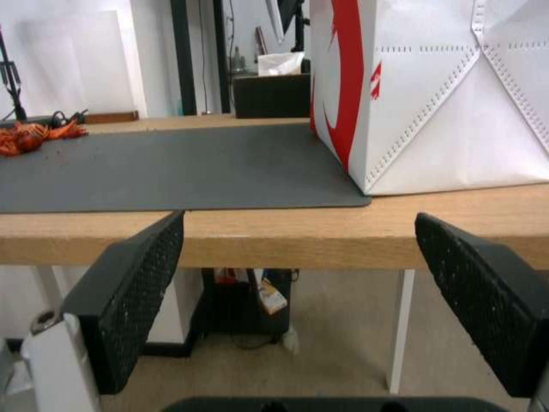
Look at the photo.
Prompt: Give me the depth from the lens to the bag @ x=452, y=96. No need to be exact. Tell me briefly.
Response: About 22 centimetres.

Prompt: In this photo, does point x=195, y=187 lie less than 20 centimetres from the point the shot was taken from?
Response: no

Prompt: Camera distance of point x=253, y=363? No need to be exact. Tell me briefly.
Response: Point x=253, y=363 sits about 112 centimetres away.

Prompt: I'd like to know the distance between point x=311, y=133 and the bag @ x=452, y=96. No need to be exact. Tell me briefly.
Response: I'd say 30 centimetres.

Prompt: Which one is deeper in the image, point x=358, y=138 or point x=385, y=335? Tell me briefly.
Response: It's point x=385, y=335.

